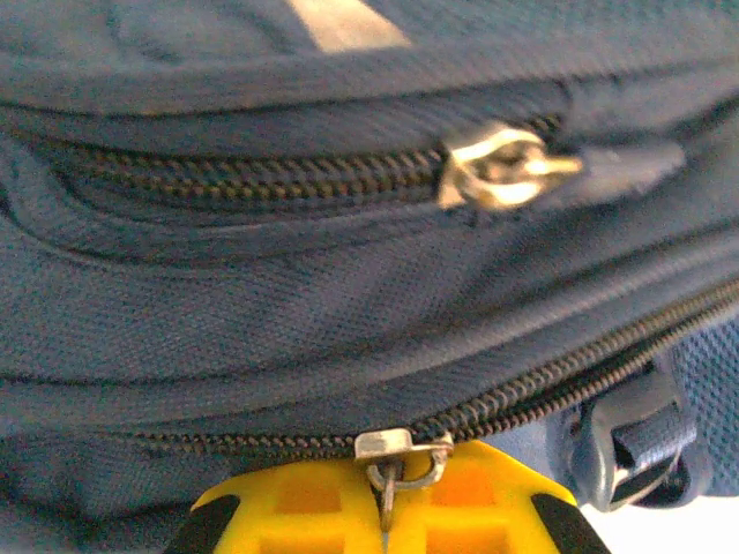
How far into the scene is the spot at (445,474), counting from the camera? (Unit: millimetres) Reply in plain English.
Measured from the camera, the spot at (445,474) is 69 millimetres away.
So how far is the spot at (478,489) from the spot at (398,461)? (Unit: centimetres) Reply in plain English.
Taking depth into account, the spot at (478,489) and the spot at (398,461) are 1.3 centimetres apart.
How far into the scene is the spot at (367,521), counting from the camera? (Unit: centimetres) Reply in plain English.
Measured from the camera, the spot at (367,521) is 5.7 centimetres away.
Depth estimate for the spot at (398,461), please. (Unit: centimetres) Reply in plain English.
The spot at (398,461) is at a depth of 7.2 centimetres.
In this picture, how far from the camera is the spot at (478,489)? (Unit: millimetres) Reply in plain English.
The spot at (478,489) has a depth from the camera of 66 millimetres.
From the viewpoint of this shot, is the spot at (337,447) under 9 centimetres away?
yes
